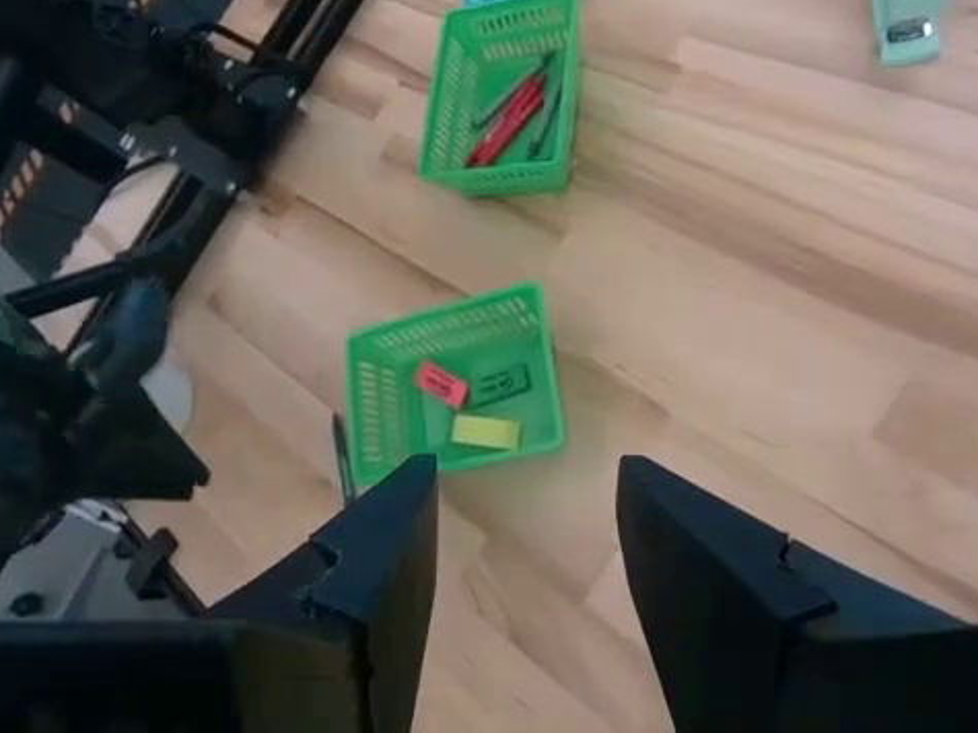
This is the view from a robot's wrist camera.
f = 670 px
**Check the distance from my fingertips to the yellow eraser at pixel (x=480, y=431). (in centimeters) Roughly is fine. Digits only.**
37

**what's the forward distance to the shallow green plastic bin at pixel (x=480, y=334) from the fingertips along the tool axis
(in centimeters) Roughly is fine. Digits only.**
38

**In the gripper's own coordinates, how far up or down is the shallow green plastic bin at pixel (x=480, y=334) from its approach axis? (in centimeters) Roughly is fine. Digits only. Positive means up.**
-10

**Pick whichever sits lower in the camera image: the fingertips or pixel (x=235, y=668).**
pixel (x=235, y=668)

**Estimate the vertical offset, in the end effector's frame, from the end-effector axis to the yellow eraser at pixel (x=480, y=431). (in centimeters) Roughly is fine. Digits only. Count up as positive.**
-16

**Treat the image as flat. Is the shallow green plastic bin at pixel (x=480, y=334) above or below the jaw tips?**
above

